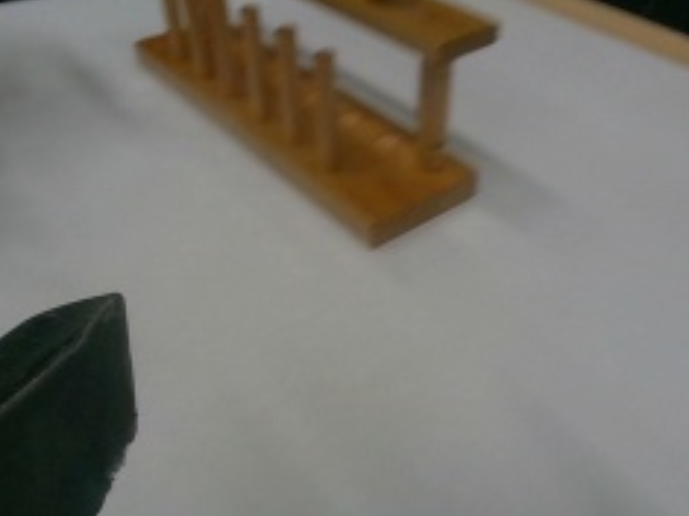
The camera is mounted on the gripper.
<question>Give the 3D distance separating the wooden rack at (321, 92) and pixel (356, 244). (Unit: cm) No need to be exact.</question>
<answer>7</answer>
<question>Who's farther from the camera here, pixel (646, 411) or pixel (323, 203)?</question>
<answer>pixel (323, 203)</answer>
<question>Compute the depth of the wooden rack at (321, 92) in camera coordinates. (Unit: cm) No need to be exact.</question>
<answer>28</answer>
